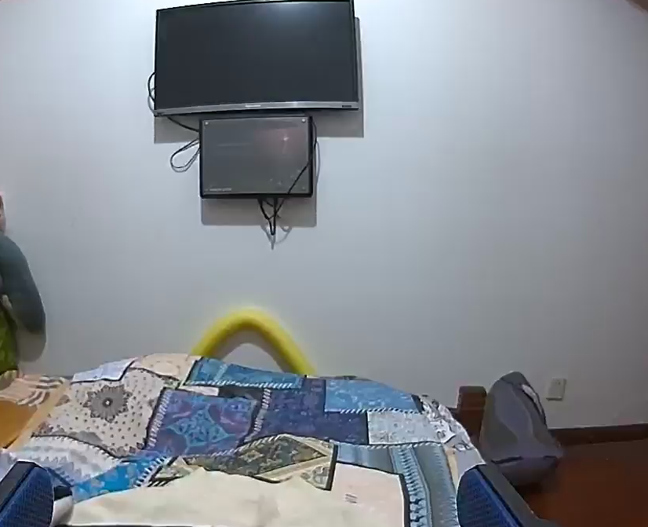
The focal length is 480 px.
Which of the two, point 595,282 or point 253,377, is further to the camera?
point 595,282

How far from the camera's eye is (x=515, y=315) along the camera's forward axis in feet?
5.80

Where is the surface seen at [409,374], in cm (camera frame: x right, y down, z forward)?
(33.1, 40.8, 178.0)

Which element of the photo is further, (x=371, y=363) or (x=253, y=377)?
(x=371, y=363)

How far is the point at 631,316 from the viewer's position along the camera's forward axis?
1.78 meters

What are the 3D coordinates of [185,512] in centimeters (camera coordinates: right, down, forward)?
(-14.5, 26.5, 45.4)

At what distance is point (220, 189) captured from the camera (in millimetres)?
1624

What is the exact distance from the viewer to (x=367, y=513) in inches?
18.33

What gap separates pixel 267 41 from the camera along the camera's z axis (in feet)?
5.20

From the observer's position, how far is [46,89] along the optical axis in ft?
5.39

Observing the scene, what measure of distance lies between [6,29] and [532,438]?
2.63 m

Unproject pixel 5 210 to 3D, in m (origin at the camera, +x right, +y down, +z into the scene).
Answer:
(-1.288, -0.267, 1.678)

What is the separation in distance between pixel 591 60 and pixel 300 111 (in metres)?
1.25

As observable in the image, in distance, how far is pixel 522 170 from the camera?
67.55 inches

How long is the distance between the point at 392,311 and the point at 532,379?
2.177 feet

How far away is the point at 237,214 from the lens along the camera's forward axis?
171.0 cm

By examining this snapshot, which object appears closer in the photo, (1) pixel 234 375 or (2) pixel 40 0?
(1) pixel 234 375

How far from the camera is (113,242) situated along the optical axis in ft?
5.59

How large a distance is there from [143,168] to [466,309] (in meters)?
1.30

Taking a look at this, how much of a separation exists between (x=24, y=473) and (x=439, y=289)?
1742mm

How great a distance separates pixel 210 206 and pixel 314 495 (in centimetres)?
136.1
